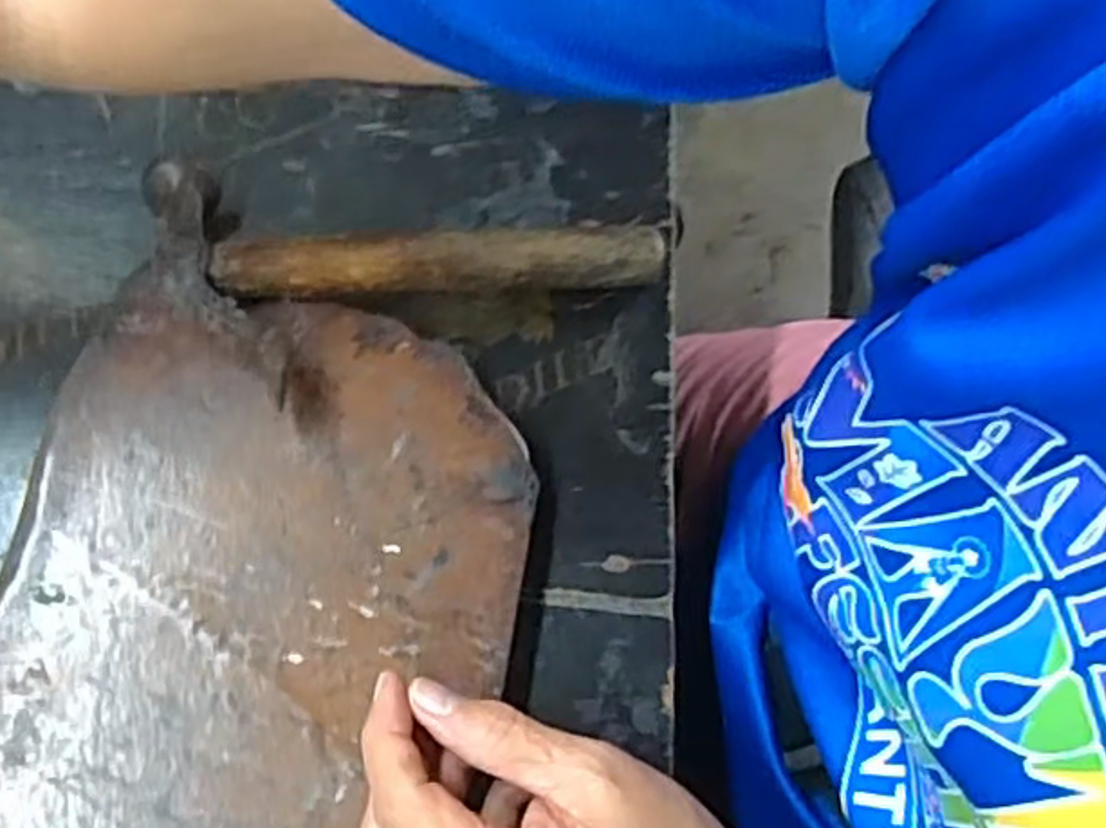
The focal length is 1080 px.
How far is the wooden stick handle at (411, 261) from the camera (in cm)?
39.4
